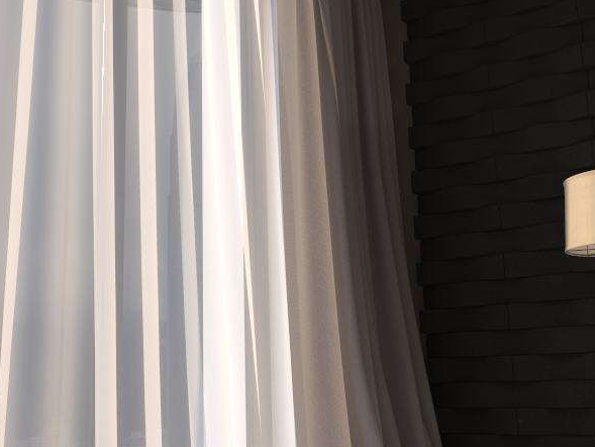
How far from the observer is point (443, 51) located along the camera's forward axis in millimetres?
3873

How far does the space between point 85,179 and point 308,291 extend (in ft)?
3.86

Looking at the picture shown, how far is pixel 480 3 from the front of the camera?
3.80 m

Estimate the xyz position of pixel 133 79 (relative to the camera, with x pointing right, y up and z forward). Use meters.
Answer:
(-0.43, 0.38, 2.33)

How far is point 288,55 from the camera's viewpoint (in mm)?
3167

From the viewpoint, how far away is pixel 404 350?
3.49 meters

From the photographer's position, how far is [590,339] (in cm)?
336

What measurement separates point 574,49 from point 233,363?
6.12ft

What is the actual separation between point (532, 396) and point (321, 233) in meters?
1.08

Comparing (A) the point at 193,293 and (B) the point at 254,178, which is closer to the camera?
(A) the point at 193,293

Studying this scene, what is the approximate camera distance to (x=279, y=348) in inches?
117

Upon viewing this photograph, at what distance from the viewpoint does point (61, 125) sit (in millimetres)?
2070

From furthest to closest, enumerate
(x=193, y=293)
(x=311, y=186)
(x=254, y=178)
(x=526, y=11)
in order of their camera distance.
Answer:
(x=526, y=11) → (x=311, y=186) → (x=254, y=178) → (x=193, y=293)

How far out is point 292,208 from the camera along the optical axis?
310cm

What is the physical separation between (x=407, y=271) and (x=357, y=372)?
73cm

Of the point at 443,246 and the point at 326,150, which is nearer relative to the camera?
the point at 326,150

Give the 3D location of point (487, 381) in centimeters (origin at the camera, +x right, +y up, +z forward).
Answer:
(76, -63, 360)

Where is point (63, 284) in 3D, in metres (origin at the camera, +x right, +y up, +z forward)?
(-0.53, -0.14, 2.05)

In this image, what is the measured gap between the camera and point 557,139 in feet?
11.5

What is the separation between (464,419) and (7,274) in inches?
89.9

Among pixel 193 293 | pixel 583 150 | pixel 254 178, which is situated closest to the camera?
pixel 193 293

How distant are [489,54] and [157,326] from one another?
6.93 ft

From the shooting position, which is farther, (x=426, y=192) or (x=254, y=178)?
(x=426, y=192)
